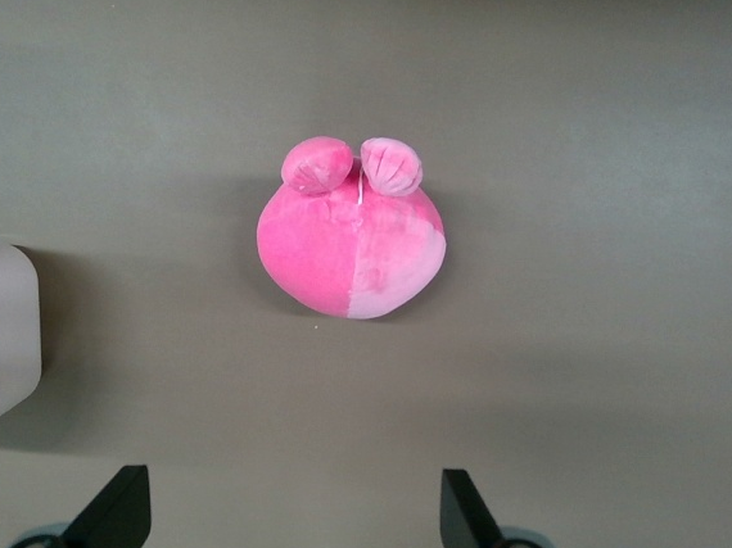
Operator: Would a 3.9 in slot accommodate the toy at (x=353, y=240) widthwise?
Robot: No
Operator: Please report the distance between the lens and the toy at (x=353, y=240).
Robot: About 43.5 cm
